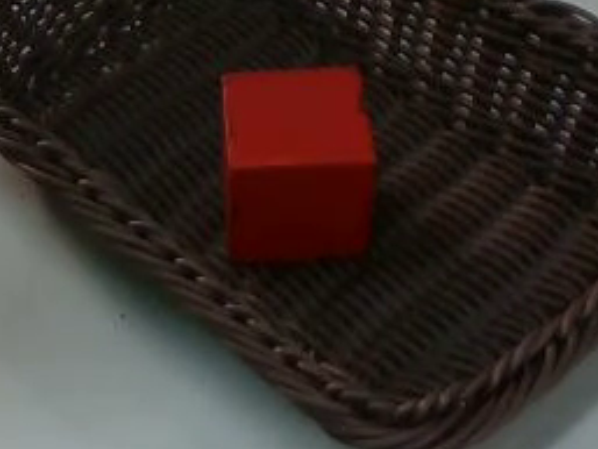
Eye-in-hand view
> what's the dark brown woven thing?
It's a wicker-style basket.
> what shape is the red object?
The red object is a cube.
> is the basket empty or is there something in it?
It's not empty, there is one item in it.
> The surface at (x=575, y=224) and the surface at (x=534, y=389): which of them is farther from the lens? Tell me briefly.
Farther: the surface at (x=575, y=224)
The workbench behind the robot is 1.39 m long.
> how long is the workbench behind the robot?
The workbench is 1.39 m long.
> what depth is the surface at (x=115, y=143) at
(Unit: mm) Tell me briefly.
Approximately 555 millimeters.
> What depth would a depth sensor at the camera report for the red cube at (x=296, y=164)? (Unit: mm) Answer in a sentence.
I'd estimate 478 millimeters.
